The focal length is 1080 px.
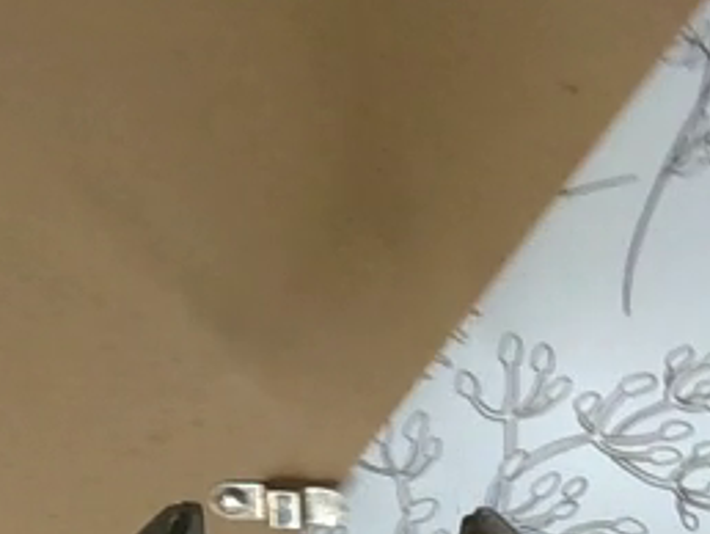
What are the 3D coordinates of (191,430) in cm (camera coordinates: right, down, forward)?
(-2.8, 2.8, 18.1)

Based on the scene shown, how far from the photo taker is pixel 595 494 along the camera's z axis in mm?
184

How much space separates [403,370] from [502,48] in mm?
52

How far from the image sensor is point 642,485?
18.3 cm

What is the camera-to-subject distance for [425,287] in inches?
6.71

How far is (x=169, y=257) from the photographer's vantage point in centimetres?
17.0

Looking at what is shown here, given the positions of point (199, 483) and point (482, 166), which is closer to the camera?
point (482, 166)

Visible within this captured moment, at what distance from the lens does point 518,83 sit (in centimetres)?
15.9

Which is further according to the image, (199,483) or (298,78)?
(199,483)

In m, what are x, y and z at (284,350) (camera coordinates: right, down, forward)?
(-0.011, 0.014, 0.175)

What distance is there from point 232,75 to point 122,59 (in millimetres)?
16

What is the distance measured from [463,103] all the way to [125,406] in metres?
0.075

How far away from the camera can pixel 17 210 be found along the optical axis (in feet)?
0.552

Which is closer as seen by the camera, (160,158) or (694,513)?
(160,158)

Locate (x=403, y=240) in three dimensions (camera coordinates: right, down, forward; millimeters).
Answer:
(7, -4, 168)

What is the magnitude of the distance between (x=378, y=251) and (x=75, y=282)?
0.048m

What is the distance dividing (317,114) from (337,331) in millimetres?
35

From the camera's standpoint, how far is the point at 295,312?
0.566ft

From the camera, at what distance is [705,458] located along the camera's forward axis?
181 millimetres

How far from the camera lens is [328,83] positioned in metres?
0.160
